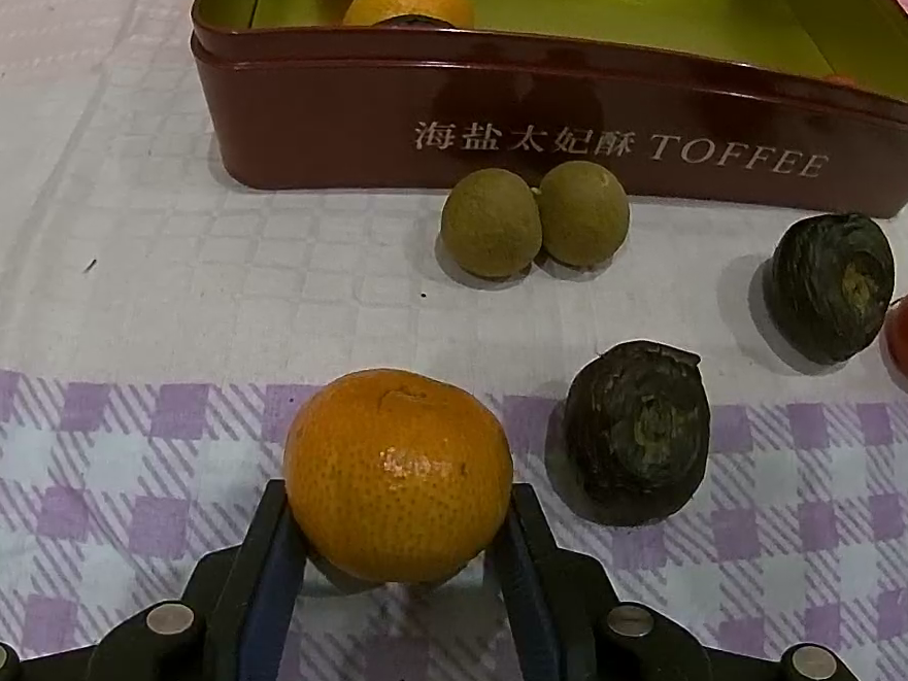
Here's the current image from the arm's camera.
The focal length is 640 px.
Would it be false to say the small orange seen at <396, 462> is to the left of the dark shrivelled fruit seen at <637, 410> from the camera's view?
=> No
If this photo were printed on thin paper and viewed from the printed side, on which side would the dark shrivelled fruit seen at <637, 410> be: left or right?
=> Right
